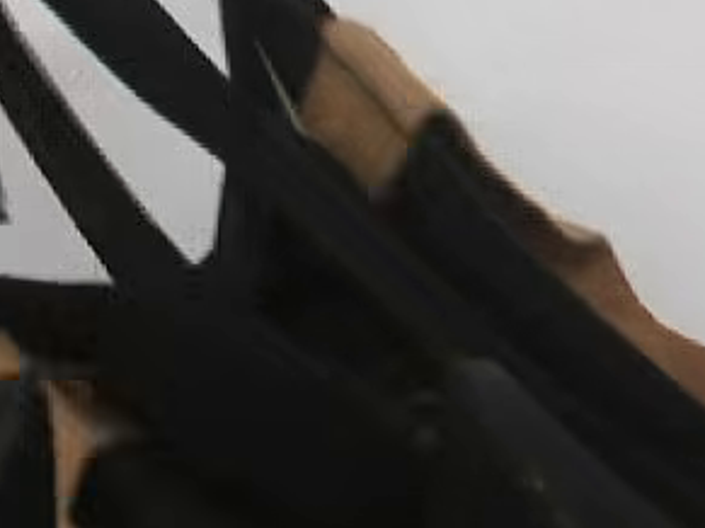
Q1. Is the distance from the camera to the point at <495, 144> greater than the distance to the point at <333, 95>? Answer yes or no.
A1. yes

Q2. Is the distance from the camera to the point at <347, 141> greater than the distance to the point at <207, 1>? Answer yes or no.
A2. no

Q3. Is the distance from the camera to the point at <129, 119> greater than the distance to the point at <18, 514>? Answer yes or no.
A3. yes

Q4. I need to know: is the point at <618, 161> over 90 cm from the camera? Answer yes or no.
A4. no

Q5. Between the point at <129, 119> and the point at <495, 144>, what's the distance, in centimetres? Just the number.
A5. 13.2

